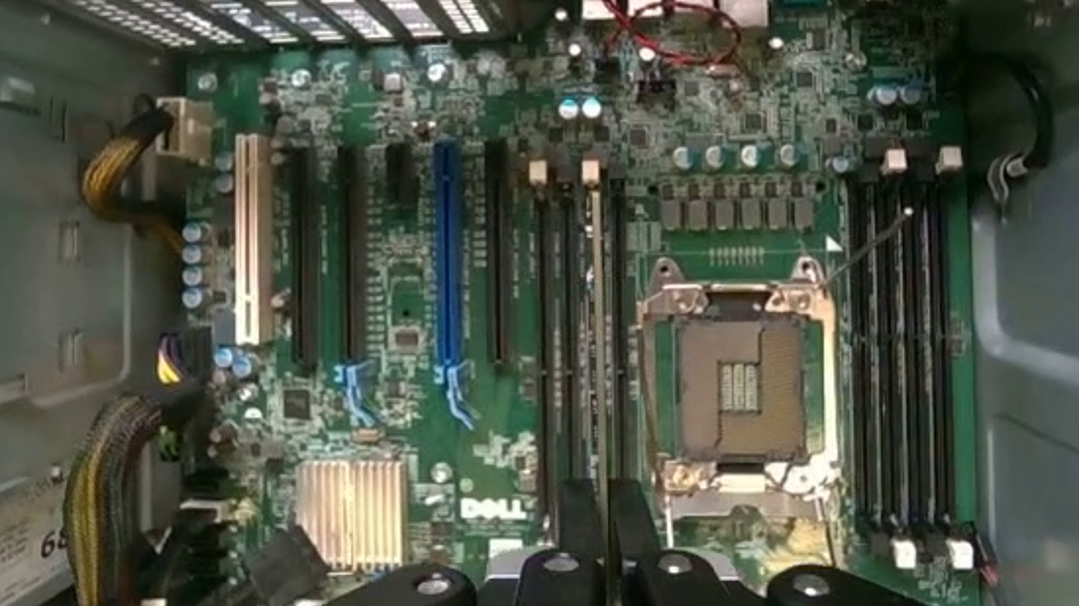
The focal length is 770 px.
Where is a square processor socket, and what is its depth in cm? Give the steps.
Pixel: (740, 367)
Opposite edges: (740, 323), (742, 462)
Apparent size = √((742 − 740)² + (462 − 323)²) = 139 px
True size ≈ 5.5 cm
Distance = focal length × true size / apparent size = 770 × 5.5 / 139 = 30.5 cm
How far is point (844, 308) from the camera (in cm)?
30.7
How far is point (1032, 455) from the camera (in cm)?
26.4
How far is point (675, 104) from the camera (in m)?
0.315
